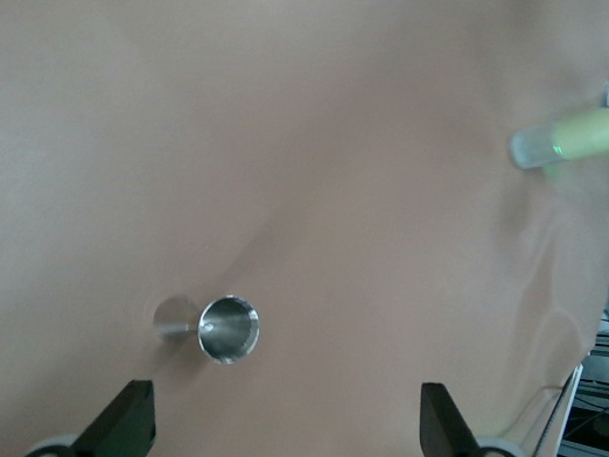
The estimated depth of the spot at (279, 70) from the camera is 0.52 meters.
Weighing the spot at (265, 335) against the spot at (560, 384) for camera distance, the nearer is the spot at (265, 335).
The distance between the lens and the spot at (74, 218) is 0.38 meters.
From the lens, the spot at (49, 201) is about 0.37 meters away.
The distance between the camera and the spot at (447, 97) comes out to 0.69 meters.
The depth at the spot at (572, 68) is 0.97 meters.
